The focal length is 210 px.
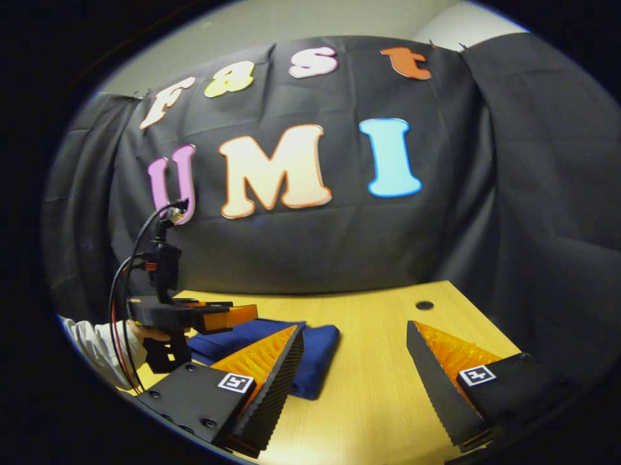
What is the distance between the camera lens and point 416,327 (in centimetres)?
11.9

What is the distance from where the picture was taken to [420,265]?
2.042ft

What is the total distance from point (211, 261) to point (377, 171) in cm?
71.7

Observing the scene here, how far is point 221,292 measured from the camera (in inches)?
31.72

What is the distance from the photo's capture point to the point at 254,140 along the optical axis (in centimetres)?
65.8

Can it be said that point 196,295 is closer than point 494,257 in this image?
No

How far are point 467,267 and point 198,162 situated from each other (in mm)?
1134

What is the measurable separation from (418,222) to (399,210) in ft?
0.239

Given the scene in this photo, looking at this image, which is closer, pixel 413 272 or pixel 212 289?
pixel 413 272

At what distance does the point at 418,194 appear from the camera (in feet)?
1.860

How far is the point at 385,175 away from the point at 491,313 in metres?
0.821

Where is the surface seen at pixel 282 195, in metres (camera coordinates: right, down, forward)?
(-0.092, -0.131, 0.652)

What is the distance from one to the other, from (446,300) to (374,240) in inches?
12.23

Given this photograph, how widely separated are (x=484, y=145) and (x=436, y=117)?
0.224 m

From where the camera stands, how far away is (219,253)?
2.471 feet

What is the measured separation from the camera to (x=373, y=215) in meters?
0.608

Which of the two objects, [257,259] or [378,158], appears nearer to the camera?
[378,158]

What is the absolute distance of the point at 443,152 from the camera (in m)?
0.531

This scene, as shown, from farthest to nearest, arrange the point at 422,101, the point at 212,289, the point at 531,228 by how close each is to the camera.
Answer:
1. the point at 212,289
2. the point at 422,101
3. the point at 531,228

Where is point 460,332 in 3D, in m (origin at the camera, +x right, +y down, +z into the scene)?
(0.329, 0.265, 0.330)

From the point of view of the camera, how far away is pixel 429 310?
461 millimetres

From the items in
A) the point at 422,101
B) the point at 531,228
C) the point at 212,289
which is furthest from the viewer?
the point at 212,289

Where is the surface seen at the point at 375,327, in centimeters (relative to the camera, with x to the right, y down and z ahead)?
(15.3, 27.3, 45.6)
